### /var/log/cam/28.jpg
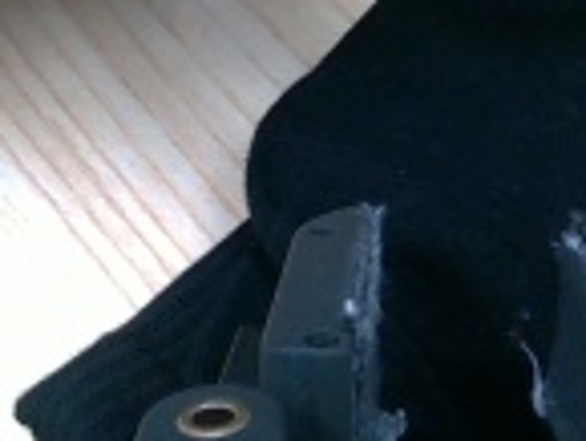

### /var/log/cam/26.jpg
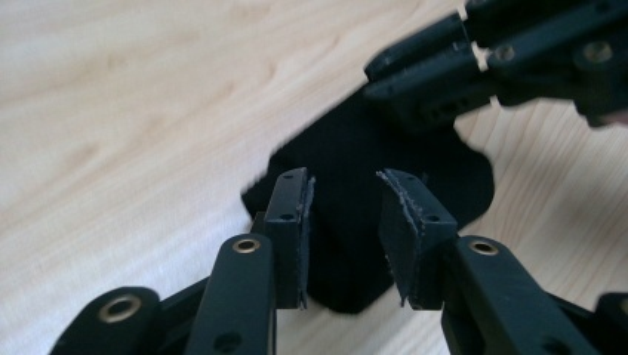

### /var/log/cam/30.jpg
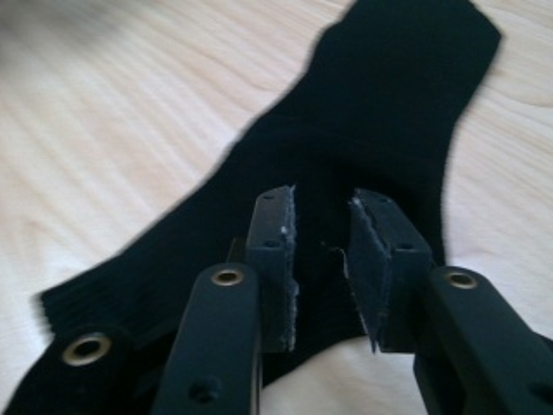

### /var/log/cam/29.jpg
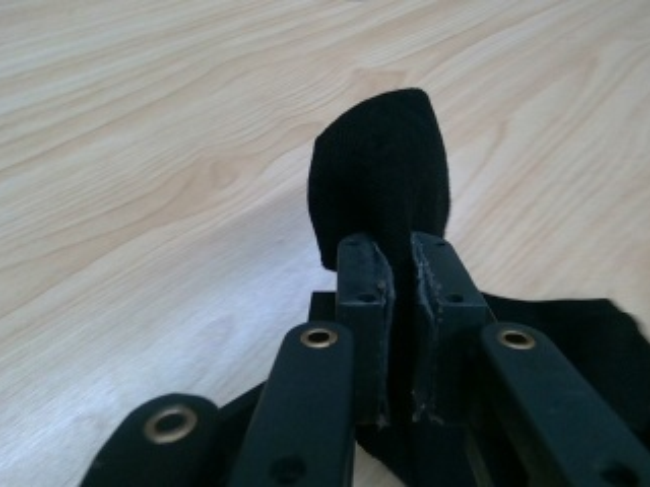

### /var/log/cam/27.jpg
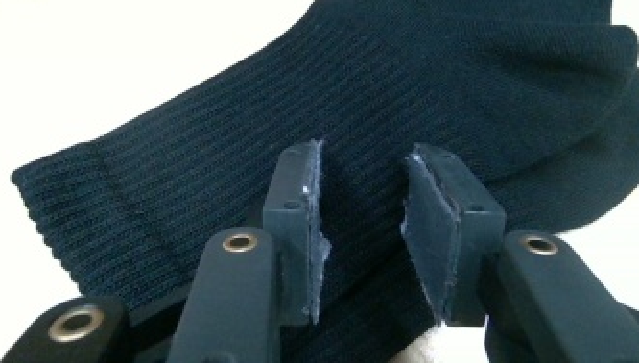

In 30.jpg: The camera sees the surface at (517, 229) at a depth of 6 in.
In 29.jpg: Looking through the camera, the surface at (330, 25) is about 11 in away.
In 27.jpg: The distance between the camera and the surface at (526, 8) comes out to 6 in.
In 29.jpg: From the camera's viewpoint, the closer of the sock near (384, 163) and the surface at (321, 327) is the surface at (321, 327).
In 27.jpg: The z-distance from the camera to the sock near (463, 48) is 5 in.
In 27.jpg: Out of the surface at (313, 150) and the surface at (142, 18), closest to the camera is the surface at (313, 150).
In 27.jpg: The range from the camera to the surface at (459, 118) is 5 in.
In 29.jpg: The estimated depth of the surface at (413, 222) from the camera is 4 in.
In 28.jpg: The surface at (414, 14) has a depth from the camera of 7 in.
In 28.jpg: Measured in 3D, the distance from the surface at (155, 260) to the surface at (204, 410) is 3 in.
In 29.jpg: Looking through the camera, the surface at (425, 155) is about 4 in away.
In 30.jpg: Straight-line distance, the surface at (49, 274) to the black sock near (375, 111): 6 in.
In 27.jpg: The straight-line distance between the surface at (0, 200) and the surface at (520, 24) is 6 in.
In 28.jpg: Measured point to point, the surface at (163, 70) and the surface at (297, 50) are 1 in apart.
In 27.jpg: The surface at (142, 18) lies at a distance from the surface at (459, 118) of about 5 in.
